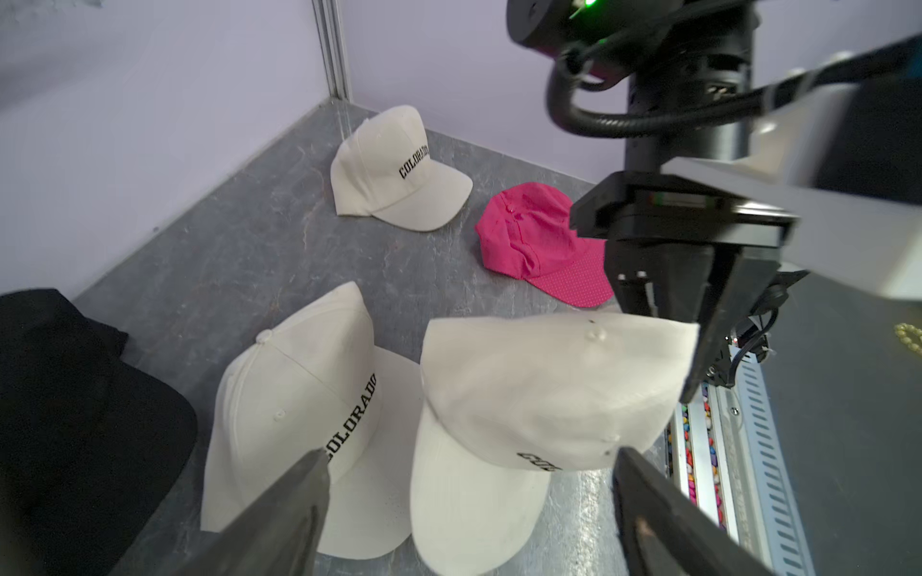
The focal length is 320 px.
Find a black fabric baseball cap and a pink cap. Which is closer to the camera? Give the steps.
Black fabric baseball cap: at (97, 426), depth: about 28.2 cm
Pink cap: at (533, 248), depth: about 48.8 cm
Comparison: 28.2 < 48.8
Closer to the camera: black fabric baseball cap
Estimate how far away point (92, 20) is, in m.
0.363
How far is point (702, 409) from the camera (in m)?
0.409
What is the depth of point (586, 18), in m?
0.125
